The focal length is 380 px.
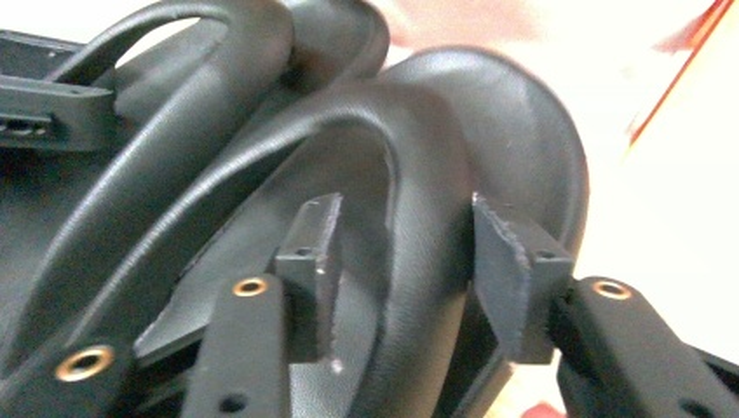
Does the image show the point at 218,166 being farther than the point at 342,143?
No

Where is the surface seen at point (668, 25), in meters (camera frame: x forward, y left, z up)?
(0.207, -0.164, 0.101)

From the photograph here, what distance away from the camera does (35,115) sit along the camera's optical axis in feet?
0.407

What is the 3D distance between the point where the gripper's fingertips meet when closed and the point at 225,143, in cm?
5.8

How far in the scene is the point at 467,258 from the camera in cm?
9.4

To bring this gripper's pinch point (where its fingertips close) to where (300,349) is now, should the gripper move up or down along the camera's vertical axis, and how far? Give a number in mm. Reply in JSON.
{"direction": "down", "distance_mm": 22}

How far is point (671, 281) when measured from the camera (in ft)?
0.477

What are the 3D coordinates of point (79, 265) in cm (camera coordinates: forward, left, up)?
(9.7, 7.5, -1.5)

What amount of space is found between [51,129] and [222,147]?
0.063 m

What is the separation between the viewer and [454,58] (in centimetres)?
17.2

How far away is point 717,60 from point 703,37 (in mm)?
14

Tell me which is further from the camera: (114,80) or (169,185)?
(114,80)

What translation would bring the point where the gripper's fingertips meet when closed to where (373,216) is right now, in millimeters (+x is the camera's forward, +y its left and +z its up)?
(26, 7, 4)

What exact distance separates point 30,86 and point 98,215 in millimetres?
56

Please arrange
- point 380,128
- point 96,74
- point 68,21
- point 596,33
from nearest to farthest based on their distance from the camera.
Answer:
1. point 380,128
2. point 96,74
3. point 596,33
4. point 68,21

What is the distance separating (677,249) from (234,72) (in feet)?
0.599

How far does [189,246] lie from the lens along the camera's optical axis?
115mm

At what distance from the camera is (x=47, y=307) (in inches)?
3.87

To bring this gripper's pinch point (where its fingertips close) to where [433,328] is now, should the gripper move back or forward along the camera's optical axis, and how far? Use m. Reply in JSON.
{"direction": "back", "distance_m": 0.028}

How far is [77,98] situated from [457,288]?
0.136m

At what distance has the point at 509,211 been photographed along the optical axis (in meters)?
0.091

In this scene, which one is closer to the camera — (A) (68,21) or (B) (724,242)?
(B) (724,242)

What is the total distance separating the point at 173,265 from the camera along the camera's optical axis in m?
0.115

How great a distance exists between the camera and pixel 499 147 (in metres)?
0.158

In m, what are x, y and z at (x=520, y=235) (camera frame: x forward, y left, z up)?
(0.079, -0.032, -0.006)

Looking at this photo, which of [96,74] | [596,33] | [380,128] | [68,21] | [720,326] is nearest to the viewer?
[380,128]

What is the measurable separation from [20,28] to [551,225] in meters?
0.383
